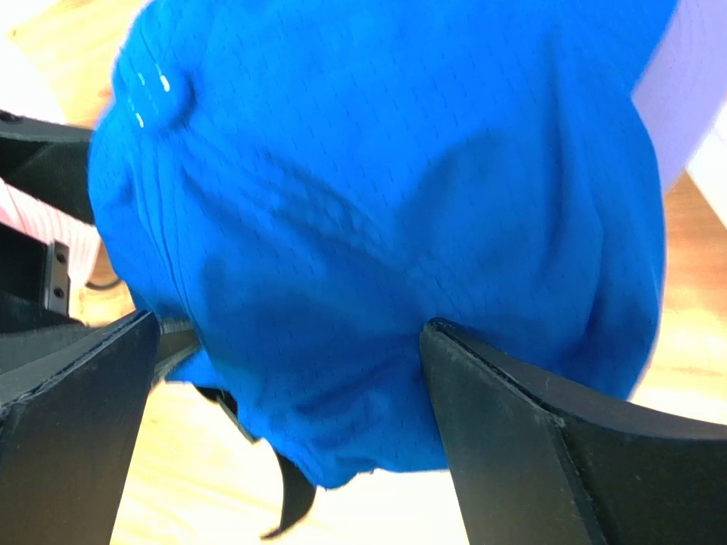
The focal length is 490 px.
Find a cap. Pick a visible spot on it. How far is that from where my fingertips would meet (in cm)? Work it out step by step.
Where the fingertips would meet: pixel (289, 327), depth ≈ 14.9 cm
Cap: pixel (386, 176), depth ≈ 11.6 cm
Forward = object depth − fingertip depth = 11.6 − 14.9 = -3.3 cm
Right of the fingertips ≈ 2.3 cm
Down from the fingertips ≈ -3.9 cm
Straight-line distance = √(forward² + right² + down²) = √((-3.3)² + 2.3² + (-3.9)²) = 5.6 cm
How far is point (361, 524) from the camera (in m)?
0.34
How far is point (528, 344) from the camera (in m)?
0.12
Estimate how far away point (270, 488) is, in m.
0.39
